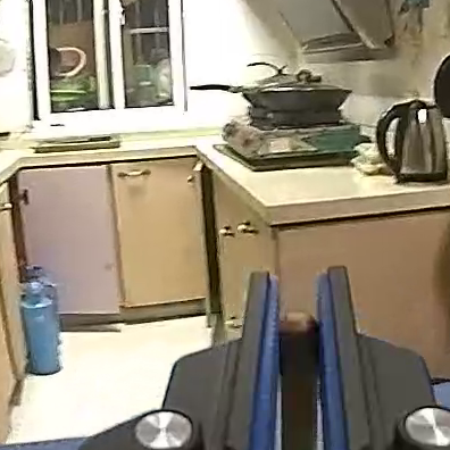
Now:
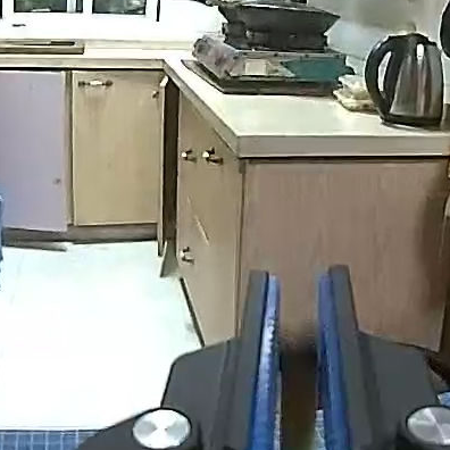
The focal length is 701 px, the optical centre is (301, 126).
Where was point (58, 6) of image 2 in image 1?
[92, 104]
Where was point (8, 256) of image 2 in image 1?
[67, 339]
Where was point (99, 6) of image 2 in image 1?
[130, 100]
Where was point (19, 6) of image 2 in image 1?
[55, 107]
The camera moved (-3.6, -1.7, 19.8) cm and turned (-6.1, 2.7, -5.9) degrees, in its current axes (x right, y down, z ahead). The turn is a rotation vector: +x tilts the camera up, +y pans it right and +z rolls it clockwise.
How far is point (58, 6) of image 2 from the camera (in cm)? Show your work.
Match in image 1: (92, 104)
Lens distortion: too large to triangulate
Depth by eye ~ 308.8 cm
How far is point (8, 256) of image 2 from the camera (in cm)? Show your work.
Match in image 1: (67, 339)
Lens distortion: too large to triangulate
Depth by eye ~ 260.0 cm
